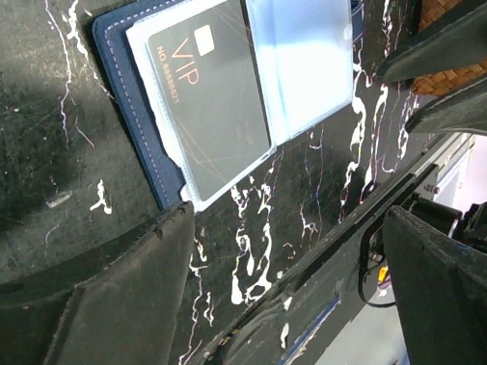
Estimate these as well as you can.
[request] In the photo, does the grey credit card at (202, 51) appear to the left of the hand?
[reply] yes
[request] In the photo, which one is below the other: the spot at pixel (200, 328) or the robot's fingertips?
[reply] the spot at pixel (200, 328)
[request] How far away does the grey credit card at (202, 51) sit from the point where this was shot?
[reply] about 17.6 centimeters
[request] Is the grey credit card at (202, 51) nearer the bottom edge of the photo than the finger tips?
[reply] no
